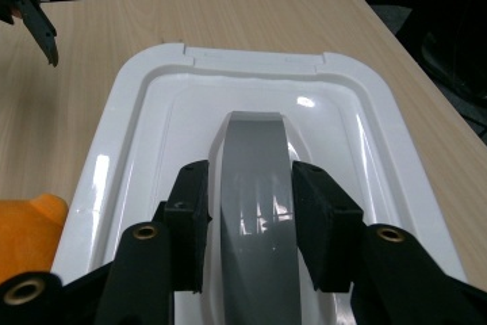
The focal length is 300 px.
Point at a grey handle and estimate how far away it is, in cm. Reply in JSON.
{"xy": [253, 203], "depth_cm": 8.9}
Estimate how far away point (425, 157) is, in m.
0.322
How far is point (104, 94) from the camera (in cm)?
34.5
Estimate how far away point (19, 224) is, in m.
0.182
